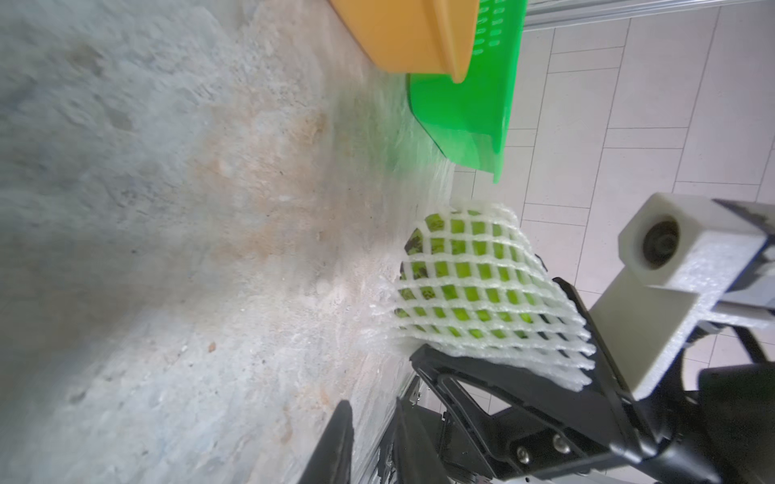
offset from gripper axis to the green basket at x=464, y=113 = 8.1 cm right and 8.4 cm up
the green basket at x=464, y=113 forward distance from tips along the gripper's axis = 21.4 cm
